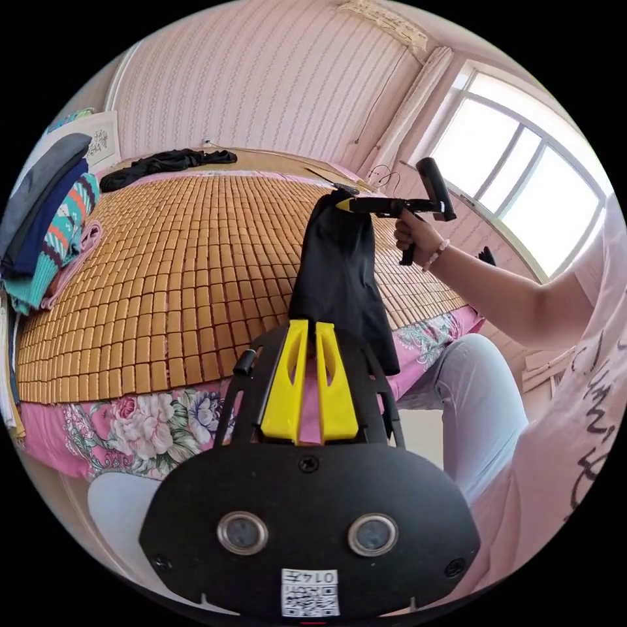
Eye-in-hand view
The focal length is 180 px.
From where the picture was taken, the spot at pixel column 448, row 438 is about 11.0 inches away.
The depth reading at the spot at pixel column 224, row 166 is 28.2 inches.
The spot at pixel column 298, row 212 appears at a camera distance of 21.7 inches.
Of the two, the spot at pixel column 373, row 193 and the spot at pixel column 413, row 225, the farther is the spot at pixel column 373, row 193.
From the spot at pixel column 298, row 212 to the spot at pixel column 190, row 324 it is 19.6 inches.
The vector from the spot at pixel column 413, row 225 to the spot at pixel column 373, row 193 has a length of 49.3 inches.
